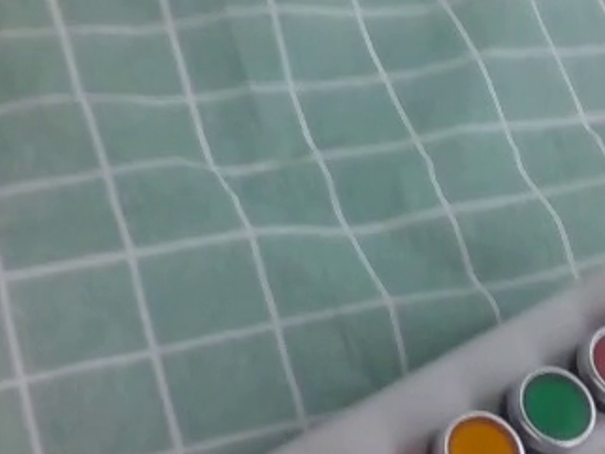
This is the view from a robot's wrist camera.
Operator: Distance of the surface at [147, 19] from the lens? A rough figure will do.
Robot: About 50 centimeters.
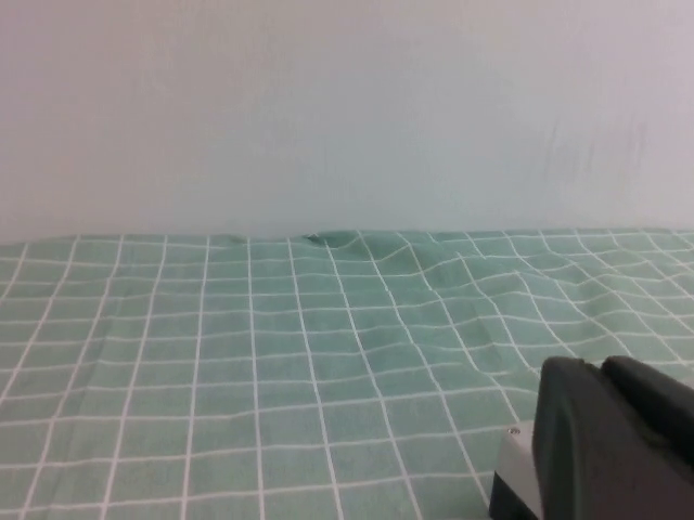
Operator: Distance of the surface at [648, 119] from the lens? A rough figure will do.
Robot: About 79 centimeters.
